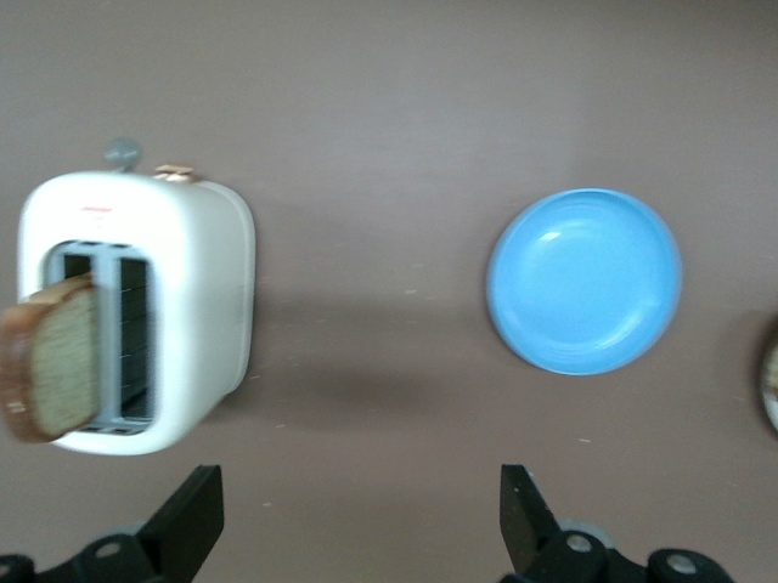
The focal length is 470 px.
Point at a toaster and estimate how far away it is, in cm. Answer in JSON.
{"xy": [165, 242], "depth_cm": 34.2}
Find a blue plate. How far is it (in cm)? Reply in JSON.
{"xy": [585, 282], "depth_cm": 51.0}
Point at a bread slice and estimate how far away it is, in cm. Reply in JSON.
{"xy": [50, 395], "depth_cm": 31.2}
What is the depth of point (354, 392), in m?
0.535
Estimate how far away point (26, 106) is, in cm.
48.0
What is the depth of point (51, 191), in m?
0.338
